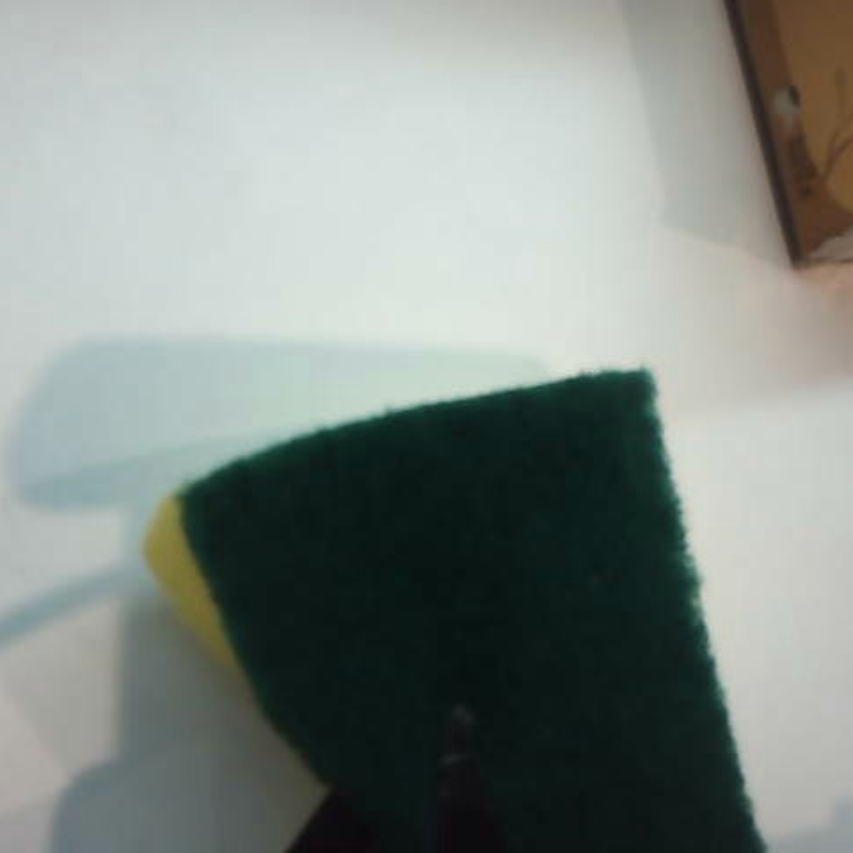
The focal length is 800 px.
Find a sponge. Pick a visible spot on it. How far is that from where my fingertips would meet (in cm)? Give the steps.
Where the fingertips would meet: pixel (416, 752), depth ≈ 9.5 cm
Sponge: pixel (402, 567), depth ≈ 9.7 cm
Forward = object depth − fingertip depth = 9.7 − 9.5 = 0.2 cm
Right of the fingertips ≈ -0.2 cm
Down from the fingertips ≈ -2.1 cm
Distance = √(forward² + right² + down²) = √(0.2² + (-0.2)² + (-2.1)²) = 2.1 cm
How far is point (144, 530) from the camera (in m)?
0.114
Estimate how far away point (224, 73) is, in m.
0.131
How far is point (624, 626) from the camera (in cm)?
10.5
